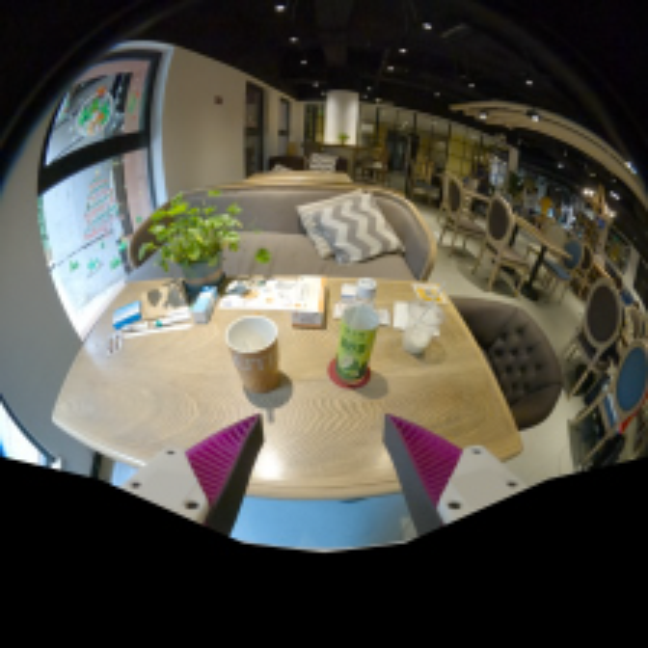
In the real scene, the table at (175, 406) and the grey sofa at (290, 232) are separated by 4.6 feet, point to point.
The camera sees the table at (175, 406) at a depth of 1.4 feet.
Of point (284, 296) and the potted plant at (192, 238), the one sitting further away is point (284, 296).
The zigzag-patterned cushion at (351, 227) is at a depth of 4.3 feet.
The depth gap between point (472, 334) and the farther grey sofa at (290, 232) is 2.1 feet.
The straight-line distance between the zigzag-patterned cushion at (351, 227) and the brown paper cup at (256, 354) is 3.7 feet.
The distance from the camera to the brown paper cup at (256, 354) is 1.3 feet.
